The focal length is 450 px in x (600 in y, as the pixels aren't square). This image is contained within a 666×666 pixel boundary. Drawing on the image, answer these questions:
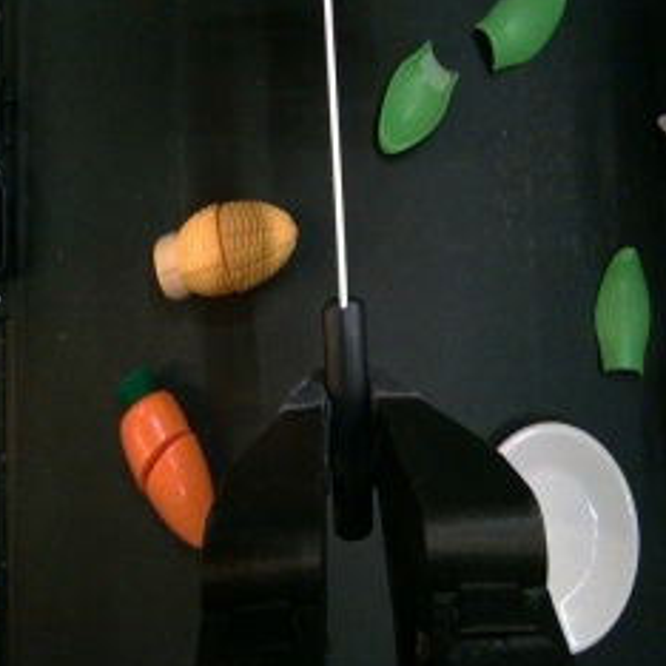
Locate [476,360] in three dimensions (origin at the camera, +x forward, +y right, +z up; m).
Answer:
(0.267, 0.085, -0.012)

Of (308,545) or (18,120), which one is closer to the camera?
(308,545)

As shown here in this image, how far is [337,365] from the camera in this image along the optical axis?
11.4 cm

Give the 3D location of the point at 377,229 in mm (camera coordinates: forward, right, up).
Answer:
(271, 26, 47)

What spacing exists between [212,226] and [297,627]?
0.622 feet

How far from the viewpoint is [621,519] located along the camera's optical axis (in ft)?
0.842

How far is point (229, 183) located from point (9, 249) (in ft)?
0.431

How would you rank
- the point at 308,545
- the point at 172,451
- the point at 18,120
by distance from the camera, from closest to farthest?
the point at 308,545 < the point at 172,451 < the point at 18,120

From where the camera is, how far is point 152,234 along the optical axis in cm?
26.3

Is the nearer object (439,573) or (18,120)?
(439,573)

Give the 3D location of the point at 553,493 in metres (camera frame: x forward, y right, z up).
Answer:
(0.260, 0.128, -0.070)

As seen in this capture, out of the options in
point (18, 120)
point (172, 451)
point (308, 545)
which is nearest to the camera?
point (308, 545)

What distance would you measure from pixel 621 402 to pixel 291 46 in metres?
0.260

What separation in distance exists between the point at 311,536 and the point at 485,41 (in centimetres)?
28.8

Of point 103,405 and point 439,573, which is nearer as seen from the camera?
point 439,573

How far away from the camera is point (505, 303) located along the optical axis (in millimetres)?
271

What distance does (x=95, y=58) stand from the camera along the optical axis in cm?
27.1

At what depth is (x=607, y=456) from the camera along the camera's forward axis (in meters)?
0.257

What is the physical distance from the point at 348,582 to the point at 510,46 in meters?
0.259

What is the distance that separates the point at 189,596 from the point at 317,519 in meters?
0.211

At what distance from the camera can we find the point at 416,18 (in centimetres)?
28.4

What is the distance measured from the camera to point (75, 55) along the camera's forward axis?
270 mm

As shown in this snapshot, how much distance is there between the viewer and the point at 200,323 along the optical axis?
260 mm
